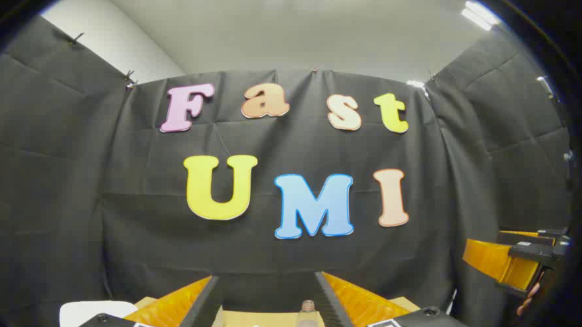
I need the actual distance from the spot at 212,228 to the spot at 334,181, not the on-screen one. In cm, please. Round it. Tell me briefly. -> From the spot at 212,228 to the spot at 334,181 it is 60 centimeters.
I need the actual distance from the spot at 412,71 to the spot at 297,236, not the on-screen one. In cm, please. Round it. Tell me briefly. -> From the spot at 412,71 to the spot at 297,236 it is 282 centimeters.
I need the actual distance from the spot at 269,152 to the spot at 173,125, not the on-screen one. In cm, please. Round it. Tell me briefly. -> From the spot at 269,152 to the spot at 173,125 it is 55 centimeters.
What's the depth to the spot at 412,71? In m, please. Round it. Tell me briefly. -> In camera coordinates, the spot at 412,71 has a depth of 2.24 meters.
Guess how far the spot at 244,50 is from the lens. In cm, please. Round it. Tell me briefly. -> Relative to the camera, the spot at 244,50 sits at a depth of 232 centimeters.
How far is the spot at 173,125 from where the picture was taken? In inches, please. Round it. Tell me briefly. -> Seen from the camera, the spot at 173,125 lies at a depth of 38 inches.
